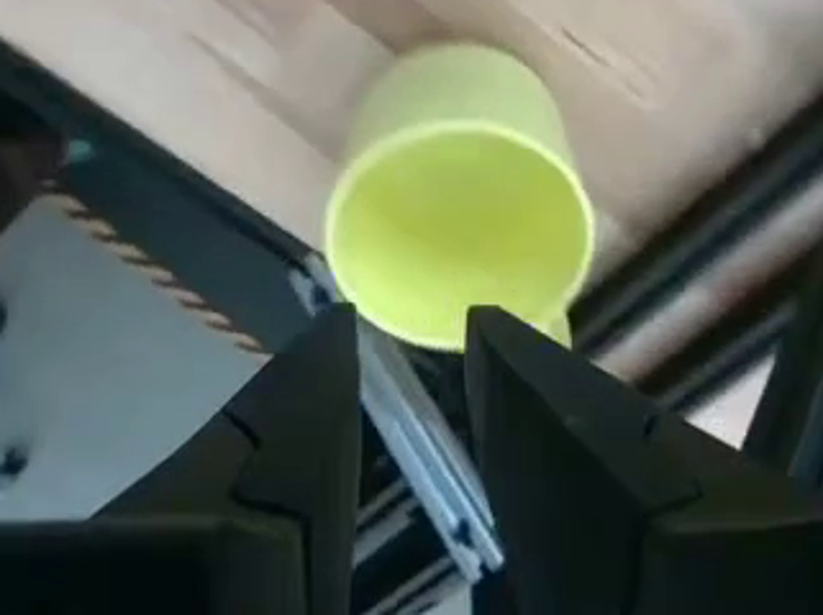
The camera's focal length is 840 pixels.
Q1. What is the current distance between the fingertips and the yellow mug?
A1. Approximately 23.7 centimeters

